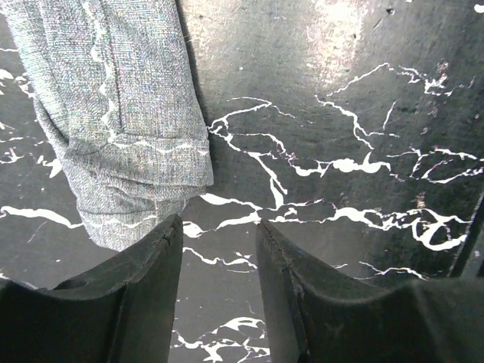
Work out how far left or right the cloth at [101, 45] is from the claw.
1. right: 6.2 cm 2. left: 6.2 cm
2.

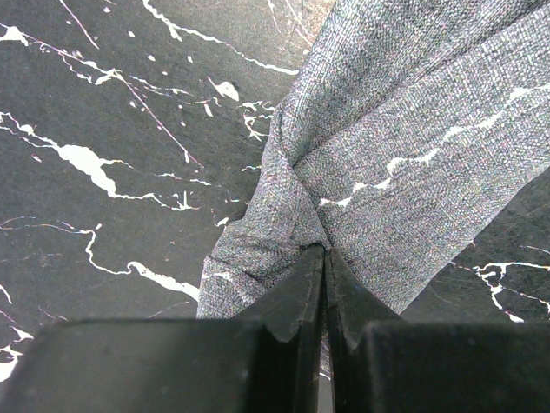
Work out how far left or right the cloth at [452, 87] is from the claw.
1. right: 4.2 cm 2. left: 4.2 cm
1.

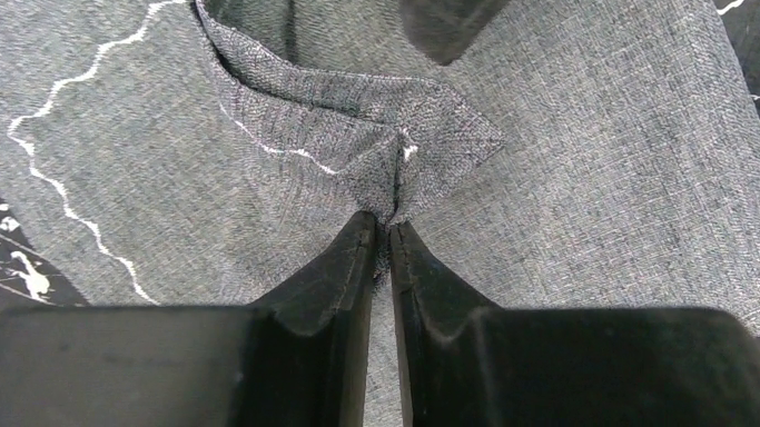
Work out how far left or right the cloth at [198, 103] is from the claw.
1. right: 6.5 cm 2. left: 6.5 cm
2.

